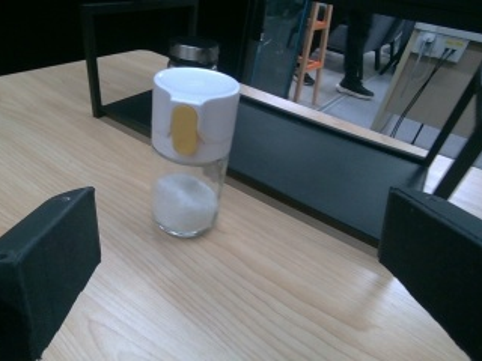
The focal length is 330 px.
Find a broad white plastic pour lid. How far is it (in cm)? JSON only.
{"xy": [195, 94], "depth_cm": 20.1}
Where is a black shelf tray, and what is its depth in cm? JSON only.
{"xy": [317, 167], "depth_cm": 37.5}
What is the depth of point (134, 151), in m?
0.383
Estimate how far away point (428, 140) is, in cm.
200.4
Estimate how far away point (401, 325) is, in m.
0.233
